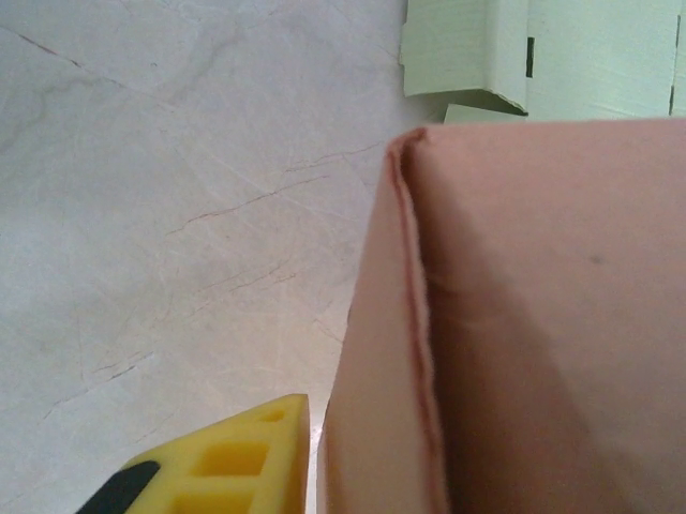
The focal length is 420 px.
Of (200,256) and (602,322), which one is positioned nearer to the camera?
(602,322)

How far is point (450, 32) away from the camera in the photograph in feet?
0.620

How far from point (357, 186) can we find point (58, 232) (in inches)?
4.77

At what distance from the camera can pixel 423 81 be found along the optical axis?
0.196 meters

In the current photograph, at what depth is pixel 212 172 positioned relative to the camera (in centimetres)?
16.6

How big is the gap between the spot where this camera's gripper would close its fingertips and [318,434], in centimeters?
11.6

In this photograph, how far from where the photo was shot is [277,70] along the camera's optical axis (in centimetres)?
17.5

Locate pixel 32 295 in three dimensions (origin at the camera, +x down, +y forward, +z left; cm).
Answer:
(1.2, 14.1, 10.3)

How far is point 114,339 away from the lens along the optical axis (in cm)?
15.3

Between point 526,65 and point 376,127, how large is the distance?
0.283 feet

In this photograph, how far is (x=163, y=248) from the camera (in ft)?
0.522

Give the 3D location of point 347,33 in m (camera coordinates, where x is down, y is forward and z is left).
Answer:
(-0.102, 0.189, -0.005)

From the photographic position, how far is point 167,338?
0.163m

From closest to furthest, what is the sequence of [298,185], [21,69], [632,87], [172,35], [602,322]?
[602,322]
[21,69]
[172,35]
[298,185]
[632,87]

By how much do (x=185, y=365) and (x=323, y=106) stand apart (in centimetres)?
12.4

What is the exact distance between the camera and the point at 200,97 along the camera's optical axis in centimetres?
16.1

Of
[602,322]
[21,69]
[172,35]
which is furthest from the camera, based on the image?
[172,35]

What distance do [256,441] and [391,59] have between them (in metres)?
0.186

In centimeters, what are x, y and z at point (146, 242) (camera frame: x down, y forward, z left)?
(-0.6, 15.6, 7.1)

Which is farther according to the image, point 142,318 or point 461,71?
point 461,71

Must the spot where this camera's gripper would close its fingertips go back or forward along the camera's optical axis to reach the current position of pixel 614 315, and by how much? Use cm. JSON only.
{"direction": "back", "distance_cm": 3.6}

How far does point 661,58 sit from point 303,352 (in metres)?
0.295

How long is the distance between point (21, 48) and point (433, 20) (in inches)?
6.41

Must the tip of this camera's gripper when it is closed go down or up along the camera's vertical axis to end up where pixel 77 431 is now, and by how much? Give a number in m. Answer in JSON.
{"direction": "down", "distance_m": 0.027}

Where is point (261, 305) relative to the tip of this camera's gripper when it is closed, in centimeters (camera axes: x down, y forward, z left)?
(-1.5, 8.7, 3.3)

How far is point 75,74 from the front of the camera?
14.2 centimetres

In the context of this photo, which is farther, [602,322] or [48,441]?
[48,441]
